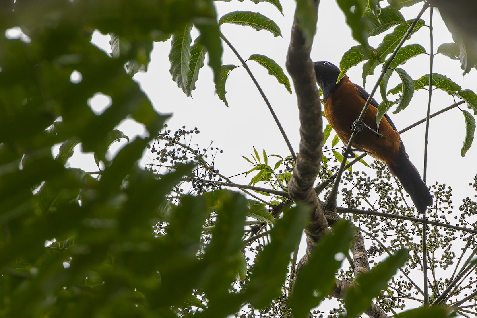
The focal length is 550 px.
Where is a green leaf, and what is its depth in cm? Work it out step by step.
Position in the image: (276, 257)
Endpoints: (253, 306), (300, 204)
Apparent size = sqrt((300 - 253)^2 + (306 - 204)^2) = 112 px
Actual size: about 7.5 cm
Depth = focal length * actual size / apparent size = 550 * 7.5 / 112 = 36.8 cm
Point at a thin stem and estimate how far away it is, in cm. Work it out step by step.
Position in the image: (424, 165)
Endpoints: (424, 306), (431, 5)
Apparent size = sqrt((431 - 424)^2 + (306 - 5)^2) = 301 px
Actual size: about 37.5 cm
Depth = focal length * actual size / apparent size = 550 * 37.5 / 301 = 68.5 cm
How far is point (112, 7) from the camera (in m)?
0.354
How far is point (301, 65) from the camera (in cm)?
56.1
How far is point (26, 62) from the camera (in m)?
0.359
